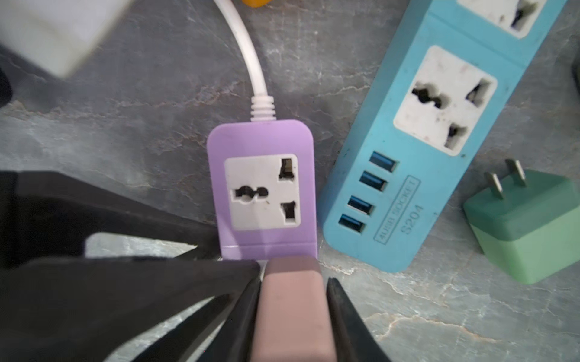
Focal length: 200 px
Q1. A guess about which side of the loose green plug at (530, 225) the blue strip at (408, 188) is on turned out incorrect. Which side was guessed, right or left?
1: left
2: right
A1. 2

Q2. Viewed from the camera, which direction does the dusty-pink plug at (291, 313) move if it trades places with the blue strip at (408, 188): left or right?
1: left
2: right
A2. 2

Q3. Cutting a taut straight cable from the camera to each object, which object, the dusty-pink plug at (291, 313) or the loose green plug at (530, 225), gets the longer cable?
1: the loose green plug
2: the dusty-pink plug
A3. 1

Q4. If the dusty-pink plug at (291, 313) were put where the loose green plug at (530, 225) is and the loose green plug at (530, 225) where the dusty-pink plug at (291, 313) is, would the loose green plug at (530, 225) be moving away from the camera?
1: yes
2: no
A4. 2

